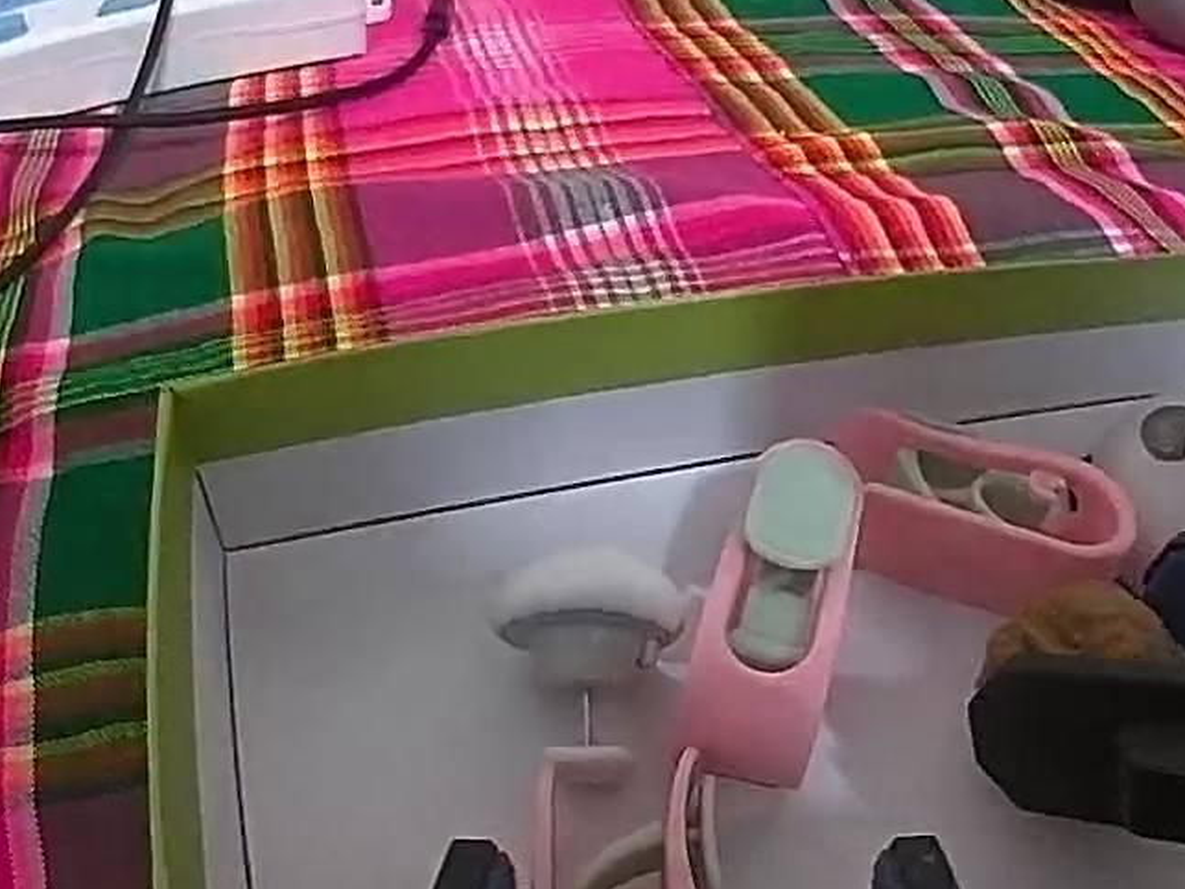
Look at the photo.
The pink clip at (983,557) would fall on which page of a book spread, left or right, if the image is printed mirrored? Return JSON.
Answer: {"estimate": "left"}
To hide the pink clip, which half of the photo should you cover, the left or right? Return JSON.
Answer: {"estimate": "right"}
